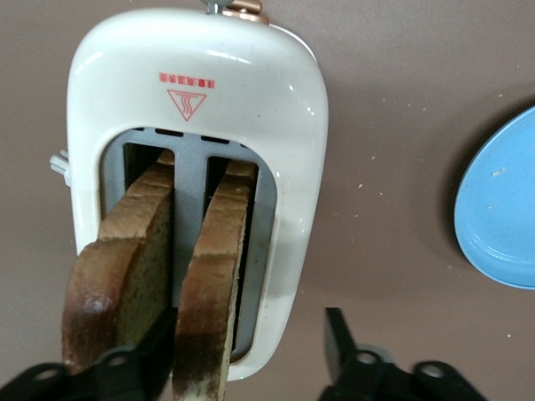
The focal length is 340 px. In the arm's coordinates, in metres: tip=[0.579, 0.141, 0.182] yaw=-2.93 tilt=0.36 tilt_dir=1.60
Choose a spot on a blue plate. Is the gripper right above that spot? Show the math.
Blue plate: at (515, 206)
Going straight down, the gripper lands at: (258, 283)
Error right in the image ≈ 0.230 m
Error up in the image ≈ -0.030 m, after correcting for the viewing angle (in raw pixels, the point is above the landing spot)
Image right, in the arm's axes = (cos(yaw), sin(yaw)) = (cos(-2.93), sin(-2.93)) = (-0.978, -0.210)
Image up, in the arm's axes = (-sin(yaw), cos(yaw)) = (0.210, -0.978)
Move = error right × image right + error up × image up = 0.230 × (-0.978, -0.210) + (-0.030) × (0.210, -0.978) = (-0.231, -0.019) m
Target = tip + move = (0.579, 0.141) + (-0.231, -0.019) = (0.348, 0.122) m
Length of the move = √((-0.231)² + (-0.019)²) = 0.232 m
Lined up (within 0.02 m)? 0.232 ≥ 0.02, so no
